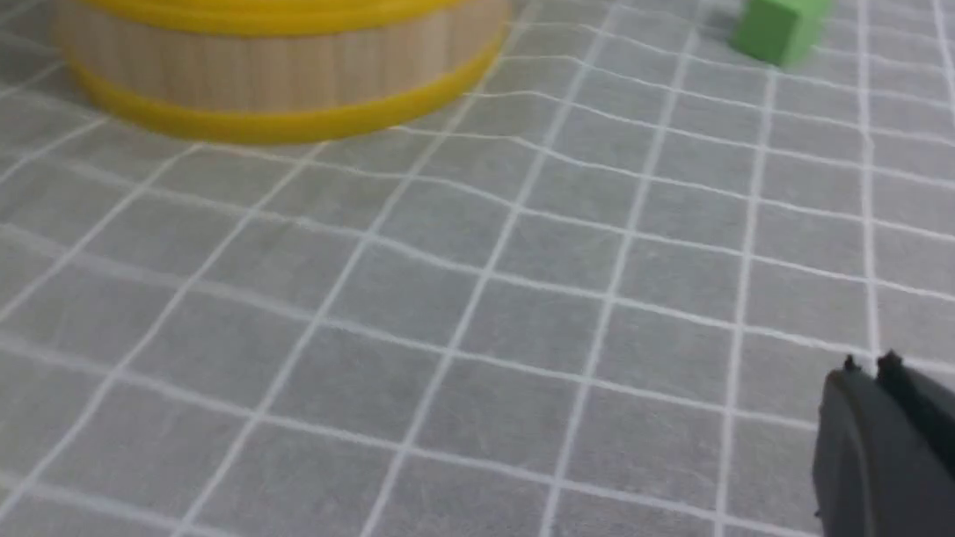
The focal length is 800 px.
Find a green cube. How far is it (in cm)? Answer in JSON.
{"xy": [778, 21], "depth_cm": 42.8}
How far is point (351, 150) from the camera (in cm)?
35.3
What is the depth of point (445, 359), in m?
0.269
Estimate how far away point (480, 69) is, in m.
0.404
